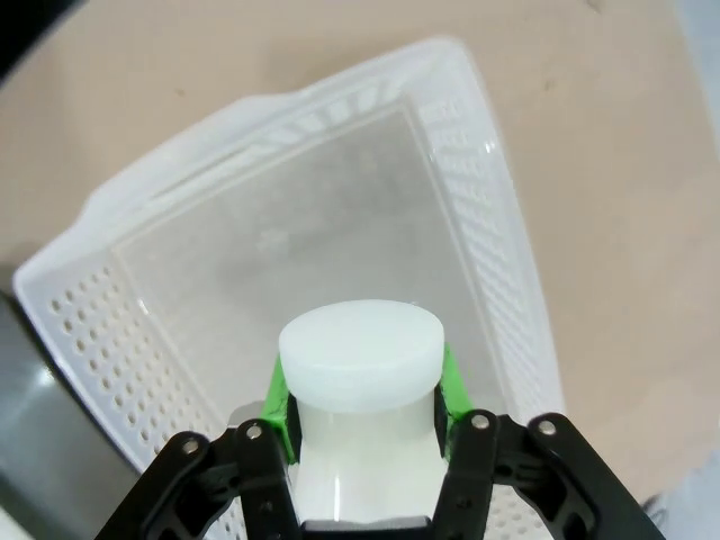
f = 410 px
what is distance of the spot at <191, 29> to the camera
Roughly 17.2cm.
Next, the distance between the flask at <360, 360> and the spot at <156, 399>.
15.3cm
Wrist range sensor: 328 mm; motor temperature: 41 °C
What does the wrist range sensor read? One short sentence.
The wrist range sensor reads 328 mm.
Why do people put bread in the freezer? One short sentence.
Freezing bread keeps it from going mouldy or stale for longer.
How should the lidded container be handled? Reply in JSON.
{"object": "lidded container", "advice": "Keep it upright and grip the sides gently but firmly."}
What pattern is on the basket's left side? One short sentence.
It has rows of small round holes.
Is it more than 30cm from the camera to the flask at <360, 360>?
no
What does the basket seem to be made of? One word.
Plastic
